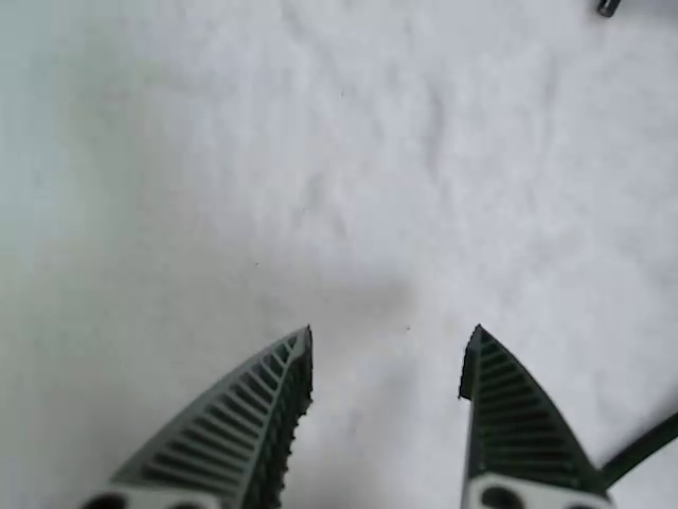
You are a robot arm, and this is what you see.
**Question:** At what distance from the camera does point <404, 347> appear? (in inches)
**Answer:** Depth: 6 in.

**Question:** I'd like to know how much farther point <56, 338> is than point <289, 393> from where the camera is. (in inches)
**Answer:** The gap is 3 in.

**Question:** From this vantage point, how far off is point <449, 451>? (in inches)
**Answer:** The depth is 6 in.

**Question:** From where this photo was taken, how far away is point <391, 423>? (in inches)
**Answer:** About 6 in.

